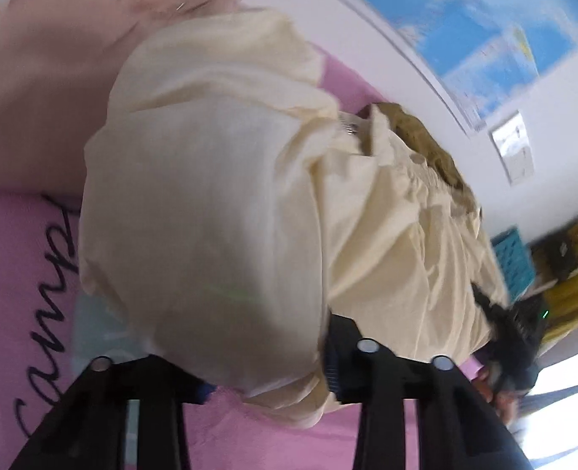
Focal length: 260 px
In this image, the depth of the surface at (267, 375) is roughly 8.0 cm.
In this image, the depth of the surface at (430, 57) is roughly 26.7 cm.
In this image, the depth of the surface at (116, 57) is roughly 11.9 cm.
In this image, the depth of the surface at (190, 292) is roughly 7.5 cm.
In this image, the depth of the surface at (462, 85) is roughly 30.0 cm.
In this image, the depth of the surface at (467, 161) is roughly 45.8 cm.
